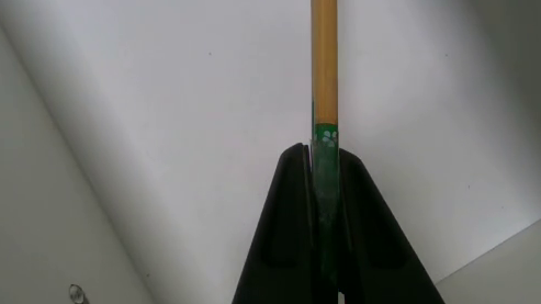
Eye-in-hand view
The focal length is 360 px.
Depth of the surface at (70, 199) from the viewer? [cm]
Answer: Around 19.0 centimeters
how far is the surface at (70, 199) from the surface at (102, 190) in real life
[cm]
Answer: Around 2.7 centimeters
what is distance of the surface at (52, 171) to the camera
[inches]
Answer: Around 7.4 inches
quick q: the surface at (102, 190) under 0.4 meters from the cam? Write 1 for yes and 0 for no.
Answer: 1
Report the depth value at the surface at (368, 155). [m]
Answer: Around 0.209 meters
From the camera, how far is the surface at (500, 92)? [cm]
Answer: Around 21.3 centimeters
